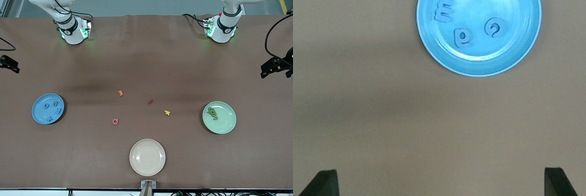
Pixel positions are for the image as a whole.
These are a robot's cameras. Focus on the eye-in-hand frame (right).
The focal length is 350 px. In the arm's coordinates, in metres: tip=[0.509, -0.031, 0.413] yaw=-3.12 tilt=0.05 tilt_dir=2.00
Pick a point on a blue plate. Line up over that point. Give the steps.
Blue plate: pixel (512, 2)
Going straight down, the gripper lands at: (450, 43)
Offset right in the picture ≈ 0.101 m
Offset up in the picture ≈ 0.065 m
Picture right, in the arm's axes = (cos(yaw), sin(yaw)) = (cos(-3.12), sin(-3.12)) = (-1.000, -0.022)
Picture up, in the arm's axes = (-sin(yaw), cos(yaw)) = (0.022, -1.000)
Move = offset right · picture right + offset up · picture up = 0.101 · (-1.000, -0.022) + 0.065 · (0.022, -1.000) = (-0.100, -0.067) m
New position = tip + move = (0.509, -0.031) + (-0.100, -0.067) = (0.409, -0.098) m
Distance to move = √((-0.100)² + (-0.067)²) = 0.120 m
Lined up before the move (within 0.02 m)? 0.120 ≥ 0.02, so no
